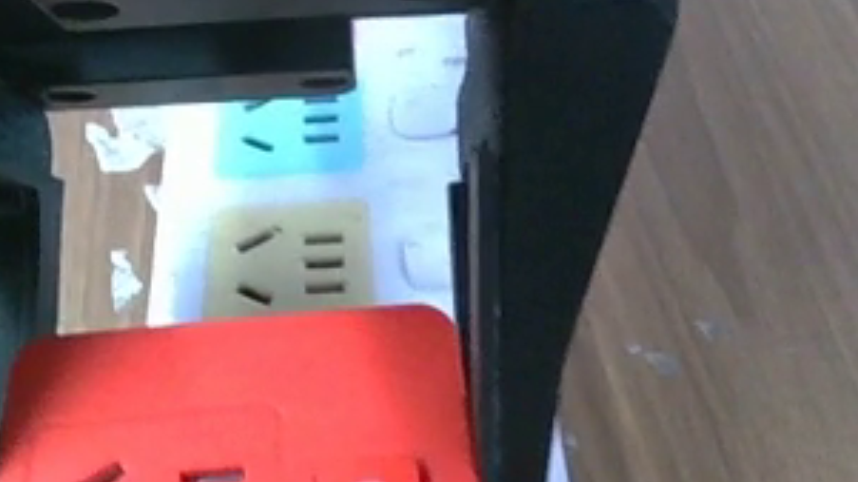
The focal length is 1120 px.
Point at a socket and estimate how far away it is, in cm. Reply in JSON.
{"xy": [283, 260], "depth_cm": 23.3}
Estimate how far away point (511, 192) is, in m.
0.122
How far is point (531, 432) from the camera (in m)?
0.131
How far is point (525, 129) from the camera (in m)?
0.120
